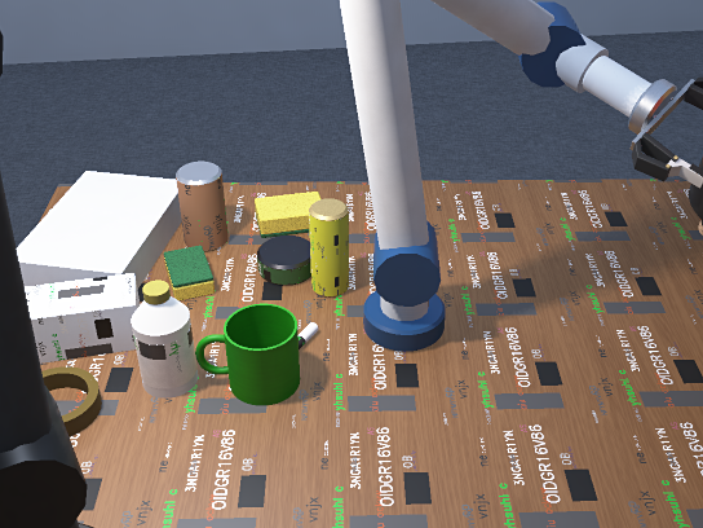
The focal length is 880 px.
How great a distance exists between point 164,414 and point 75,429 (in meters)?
0.101

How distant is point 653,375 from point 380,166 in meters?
0.437

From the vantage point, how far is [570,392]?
1080 millimetres

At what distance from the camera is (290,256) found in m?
1.258

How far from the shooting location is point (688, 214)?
55.59 inches

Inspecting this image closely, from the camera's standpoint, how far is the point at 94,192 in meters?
1.366

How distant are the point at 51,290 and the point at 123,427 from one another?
0.715 ft

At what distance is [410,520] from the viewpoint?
0.926 m

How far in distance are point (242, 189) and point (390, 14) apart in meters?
0.623

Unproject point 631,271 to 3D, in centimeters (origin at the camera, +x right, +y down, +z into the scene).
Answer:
(41.0, 1.0, 128.6)

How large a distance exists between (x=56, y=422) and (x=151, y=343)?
0.282 meters

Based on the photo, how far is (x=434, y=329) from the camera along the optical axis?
113.6cm

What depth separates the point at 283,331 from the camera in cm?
109.8

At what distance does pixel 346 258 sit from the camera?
1.213m

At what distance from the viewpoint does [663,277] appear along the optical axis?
4.174 ft

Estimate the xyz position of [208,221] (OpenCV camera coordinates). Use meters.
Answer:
(-0.209, -0.062, 1.298)

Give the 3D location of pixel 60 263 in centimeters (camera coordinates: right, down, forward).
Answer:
(-39.7, -0.1, 121.2)

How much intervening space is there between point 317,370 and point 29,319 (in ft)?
1.625
